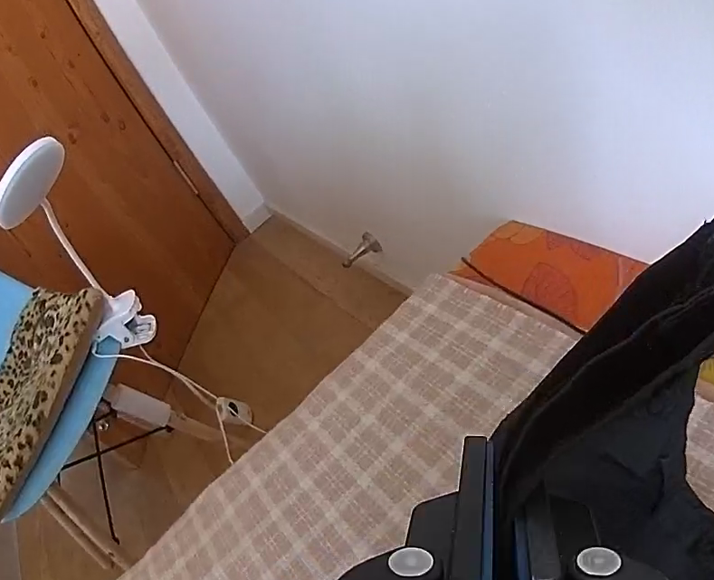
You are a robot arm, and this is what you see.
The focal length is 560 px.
### Work out how far the surface at [639, 192] is from the camera's viewpoint. In cm, please. Round it.
40

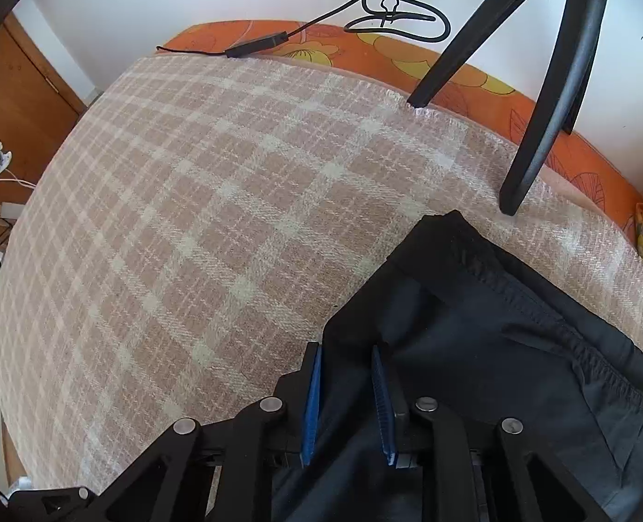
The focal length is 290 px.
### Work out how far the surface at [259, 350] is from the camera's viewpoint. In cm, please. Round it.
13

